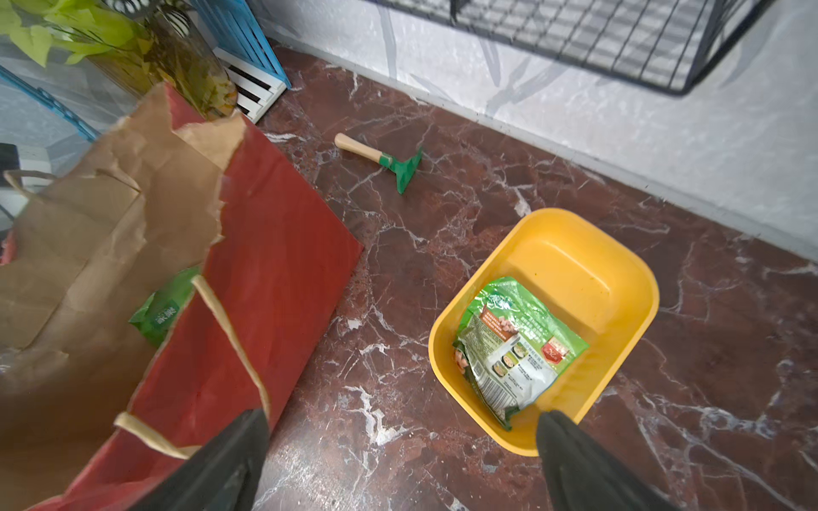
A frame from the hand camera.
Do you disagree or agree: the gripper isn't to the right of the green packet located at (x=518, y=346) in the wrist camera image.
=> agree
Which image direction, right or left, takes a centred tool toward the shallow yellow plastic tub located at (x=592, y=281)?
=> right
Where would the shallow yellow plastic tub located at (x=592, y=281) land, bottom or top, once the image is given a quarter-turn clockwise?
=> bottom
